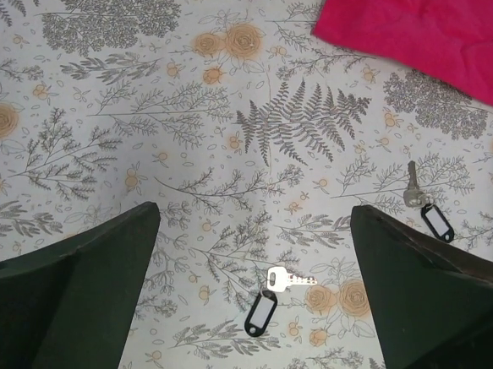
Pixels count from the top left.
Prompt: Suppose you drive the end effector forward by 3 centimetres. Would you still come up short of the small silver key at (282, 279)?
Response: yes

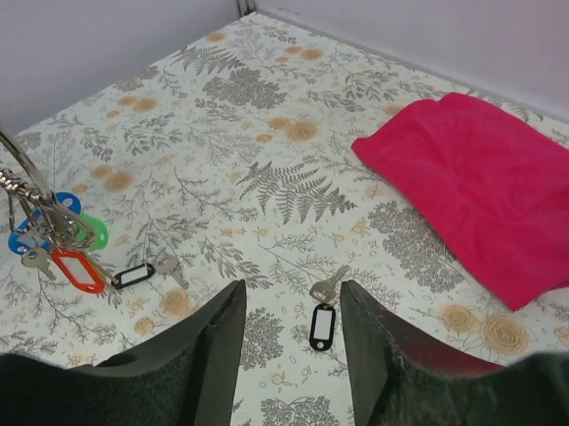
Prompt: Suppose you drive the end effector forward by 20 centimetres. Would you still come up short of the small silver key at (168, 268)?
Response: no

